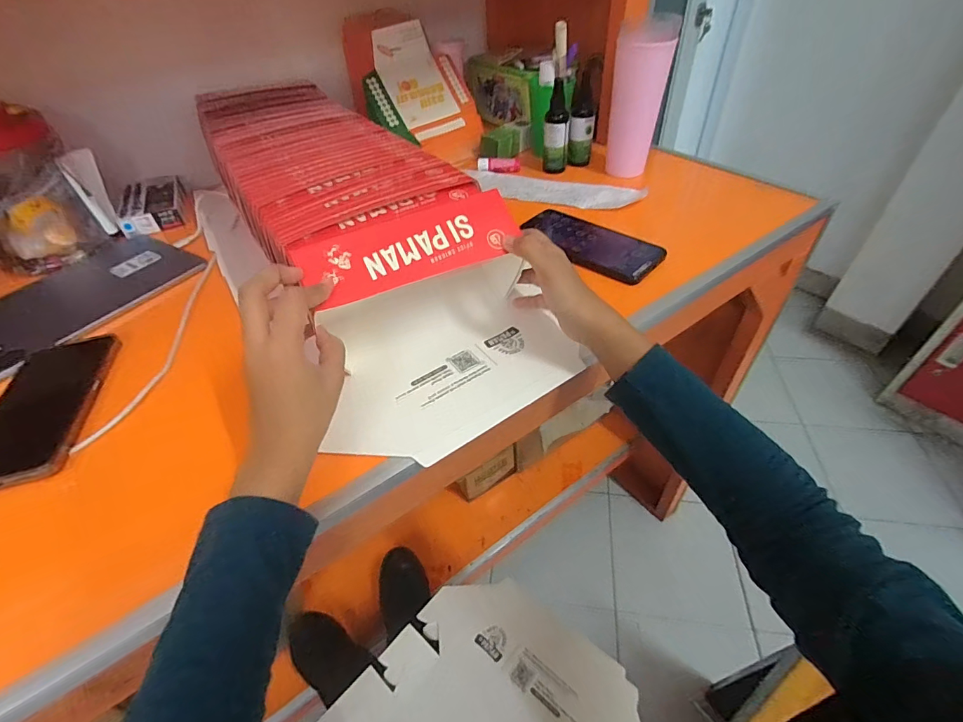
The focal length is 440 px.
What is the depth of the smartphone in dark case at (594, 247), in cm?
53.0
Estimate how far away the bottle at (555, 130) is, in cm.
66.1
